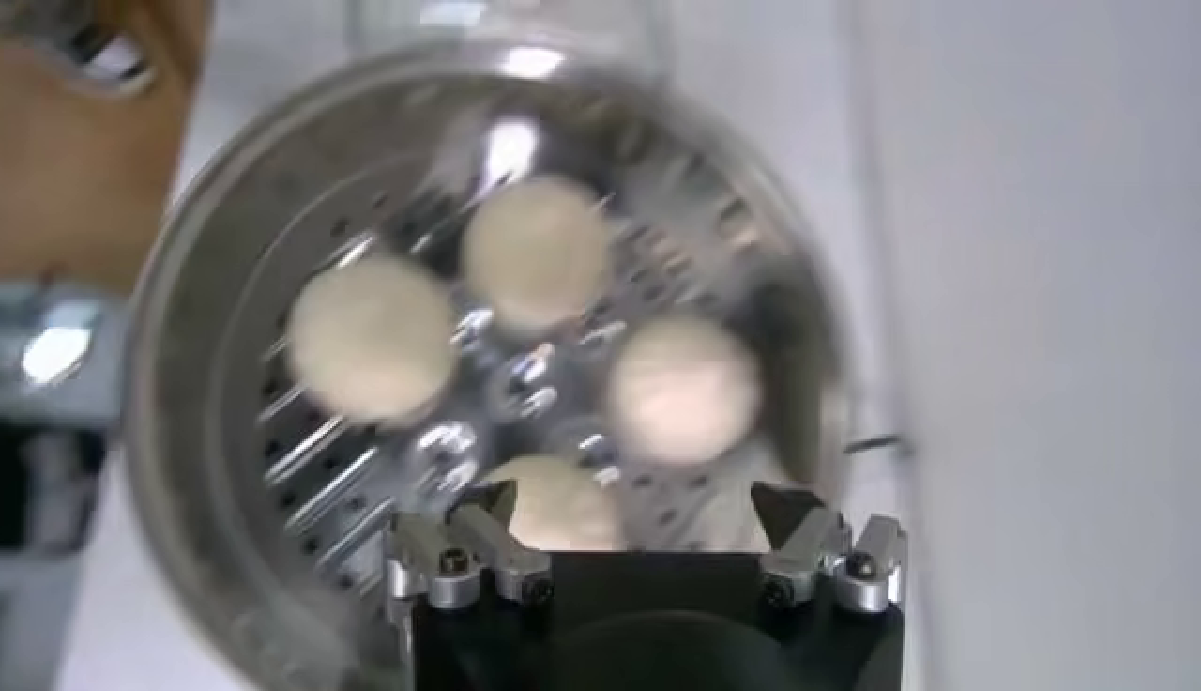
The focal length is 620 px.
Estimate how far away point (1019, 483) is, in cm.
49.5
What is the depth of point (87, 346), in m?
0.86
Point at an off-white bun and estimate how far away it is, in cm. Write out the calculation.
Position in the image: (372, 355)
Edge pixels: (371, 258), (371, 421)
Apparent size = 421 - 258 = 163 px
Physical size ~ 7.7 cm
Depth = focal length * physical size / apparent size = 620 * 7.7 / 163 = 29.3 cm
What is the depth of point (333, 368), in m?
0.28
